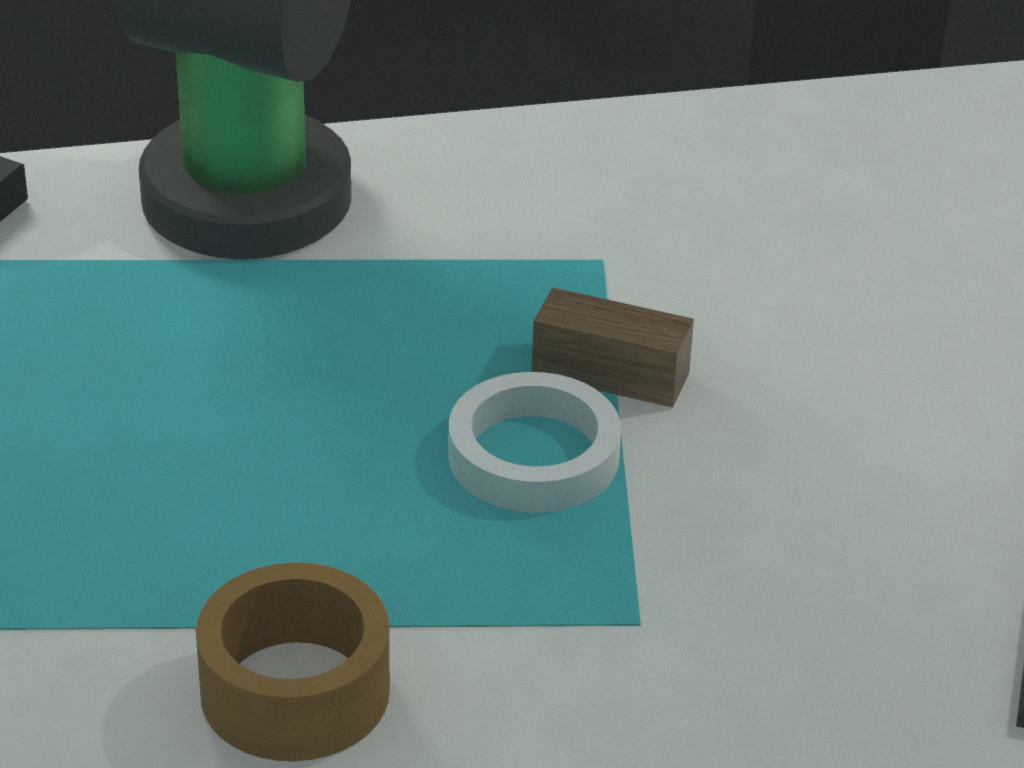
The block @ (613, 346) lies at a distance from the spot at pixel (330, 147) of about 29 centimeters.
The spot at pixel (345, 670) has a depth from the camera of 135 centimeters.
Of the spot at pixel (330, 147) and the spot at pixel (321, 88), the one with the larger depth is the spot at pixel (321, 88).
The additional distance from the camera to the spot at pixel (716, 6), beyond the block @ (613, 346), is 190 centimeters.
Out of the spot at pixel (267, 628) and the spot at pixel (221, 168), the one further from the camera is the spot at pixel (221, 168).
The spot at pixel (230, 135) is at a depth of 168 centimeters.
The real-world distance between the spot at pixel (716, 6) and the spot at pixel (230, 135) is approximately 189 centimeters.
